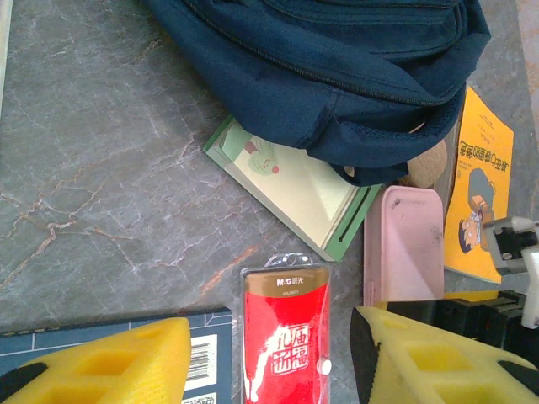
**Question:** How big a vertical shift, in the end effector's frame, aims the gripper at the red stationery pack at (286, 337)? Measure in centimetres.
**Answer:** down: 13.7 centimeters

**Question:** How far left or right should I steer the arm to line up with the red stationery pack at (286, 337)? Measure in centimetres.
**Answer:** right: 1.4 centimeters

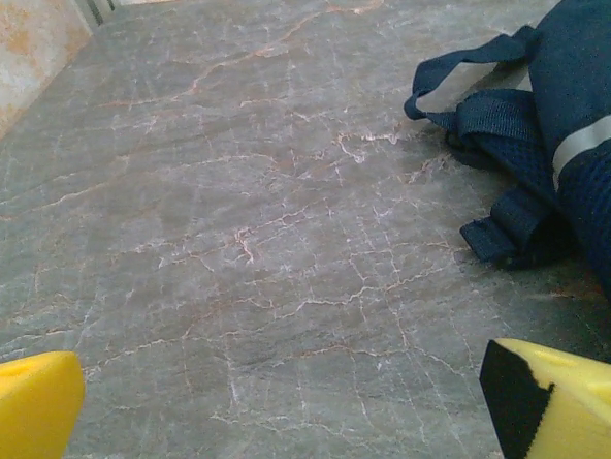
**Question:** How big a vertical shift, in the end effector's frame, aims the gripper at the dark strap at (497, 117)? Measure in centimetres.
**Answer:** up: 2.9 centimeters

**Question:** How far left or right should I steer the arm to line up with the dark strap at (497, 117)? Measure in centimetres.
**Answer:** right: 10.2 centimeters

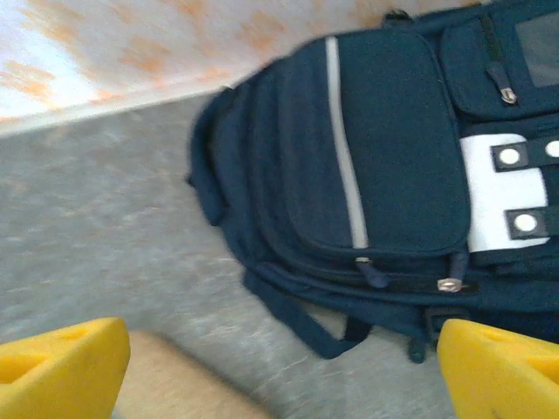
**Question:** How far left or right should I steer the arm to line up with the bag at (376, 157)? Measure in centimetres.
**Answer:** right: 8.1 centimeters

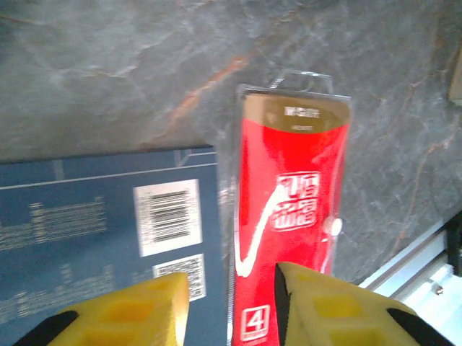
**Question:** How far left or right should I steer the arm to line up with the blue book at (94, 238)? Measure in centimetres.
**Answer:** left: 5.8 centimeters

